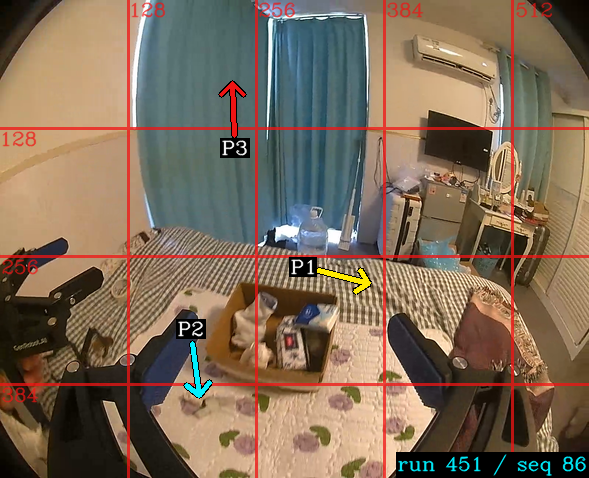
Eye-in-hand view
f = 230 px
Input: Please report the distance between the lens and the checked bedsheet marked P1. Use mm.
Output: 611 millimeters
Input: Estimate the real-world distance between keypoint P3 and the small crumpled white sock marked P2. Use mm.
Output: 1754 millimeters
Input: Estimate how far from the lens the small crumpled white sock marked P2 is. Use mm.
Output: 359 millimeters
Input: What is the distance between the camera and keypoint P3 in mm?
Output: 1275 millimeters
